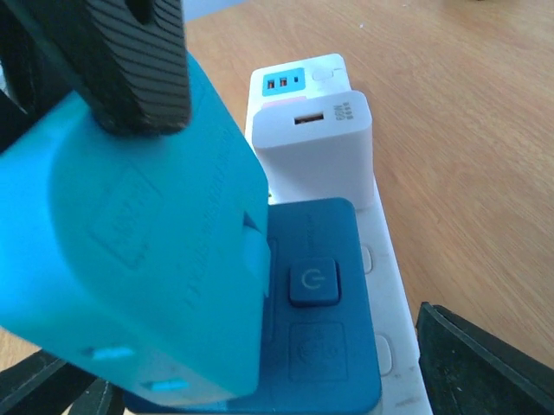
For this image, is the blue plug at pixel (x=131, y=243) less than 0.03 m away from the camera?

No.

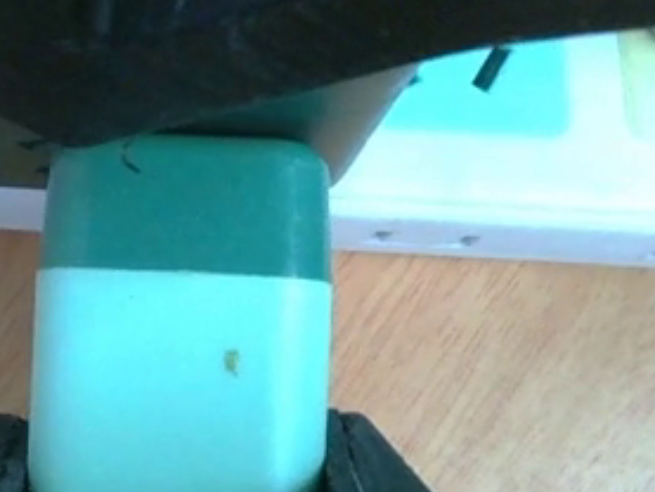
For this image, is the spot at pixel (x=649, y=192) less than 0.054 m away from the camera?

No.

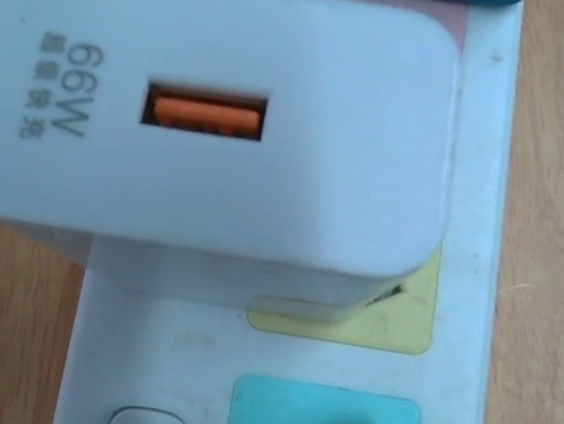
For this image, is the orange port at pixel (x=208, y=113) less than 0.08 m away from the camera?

Yes.

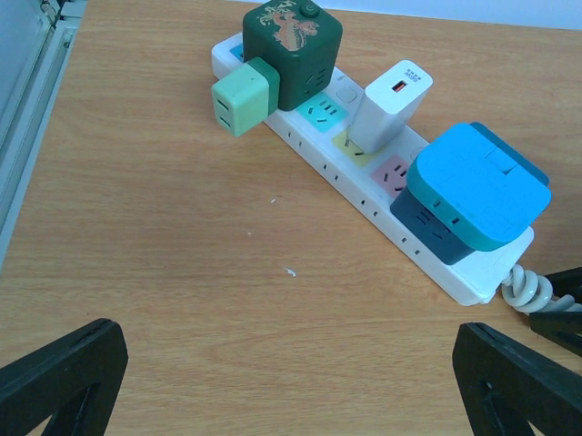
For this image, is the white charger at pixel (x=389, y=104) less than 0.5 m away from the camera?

Yes.

